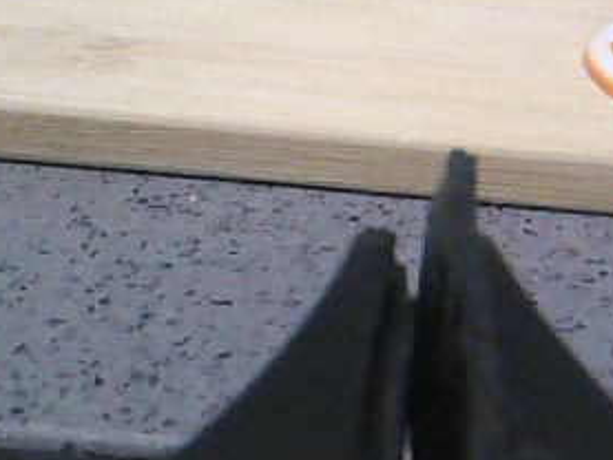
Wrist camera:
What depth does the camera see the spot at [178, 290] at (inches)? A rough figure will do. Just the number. 9
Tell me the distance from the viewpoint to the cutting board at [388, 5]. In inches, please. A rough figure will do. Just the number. 12
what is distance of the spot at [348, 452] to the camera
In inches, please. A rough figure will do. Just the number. 3
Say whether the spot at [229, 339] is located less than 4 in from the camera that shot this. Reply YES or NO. NO.
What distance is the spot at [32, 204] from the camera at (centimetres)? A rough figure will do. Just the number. 25
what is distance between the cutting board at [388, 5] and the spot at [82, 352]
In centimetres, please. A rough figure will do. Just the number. 14
